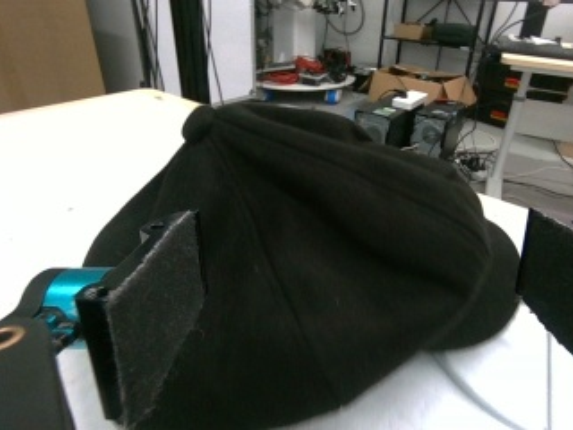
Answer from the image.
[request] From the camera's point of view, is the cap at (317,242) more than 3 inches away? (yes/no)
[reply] Yes
